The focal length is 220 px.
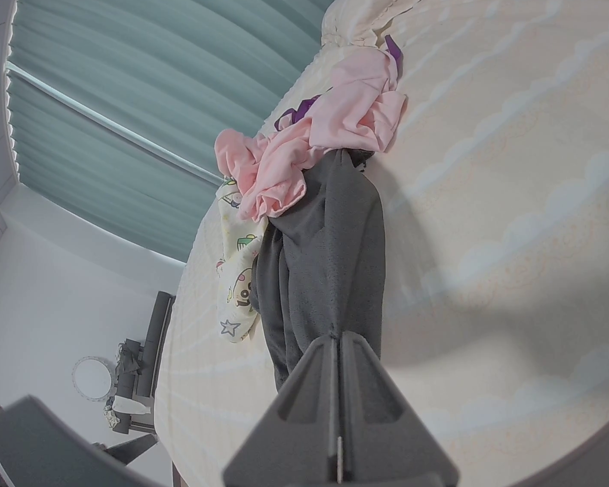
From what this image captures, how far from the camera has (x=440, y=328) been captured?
0.362ft

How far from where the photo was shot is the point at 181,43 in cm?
93.6

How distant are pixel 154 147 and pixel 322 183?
187.7 centimetres

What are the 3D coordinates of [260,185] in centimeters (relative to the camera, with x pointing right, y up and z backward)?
(-5.0, 6.4, -24.4)

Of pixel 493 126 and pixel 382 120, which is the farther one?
pixel 382 120

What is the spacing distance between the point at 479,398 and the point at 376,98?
27.0 cm

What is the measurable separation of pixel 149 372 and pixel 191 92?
101.61 inches

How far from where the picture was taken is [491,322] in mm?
87

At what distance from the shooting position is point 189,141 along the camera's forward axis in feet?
4.911

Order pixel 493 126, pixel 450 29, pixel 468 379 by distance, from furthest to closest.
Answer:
pixel 450 29
pixel 493 126
pixel 468 379

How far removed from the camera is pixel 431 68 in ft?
0.580

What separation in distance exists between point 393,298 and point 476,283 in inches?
2.24

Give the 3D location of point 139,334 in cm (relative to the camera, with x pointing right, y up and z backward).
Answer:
(-197.3, -110.7, -228.9)

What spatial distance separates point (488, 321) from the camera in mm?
89

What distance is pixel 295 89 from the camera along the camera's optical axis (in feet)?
2.469

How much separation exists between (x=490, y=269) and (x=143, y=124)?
201.3cm

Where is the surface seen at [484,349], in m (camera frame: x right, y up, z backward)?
(0.088, -0.057, -0.086)

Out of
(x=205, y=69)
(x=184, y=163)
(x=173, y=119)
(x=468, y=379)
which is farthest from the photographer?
(x=184, y=163)

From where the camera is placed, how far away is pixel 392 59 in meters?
0.225

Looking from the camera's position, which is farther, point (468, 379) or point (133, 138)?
point (133, 138)

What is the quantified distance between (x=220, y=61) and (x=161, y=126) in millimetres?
676

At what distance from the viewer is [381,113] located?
200 millimetres

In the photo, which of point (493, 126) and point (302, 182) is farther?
point (302, 182)
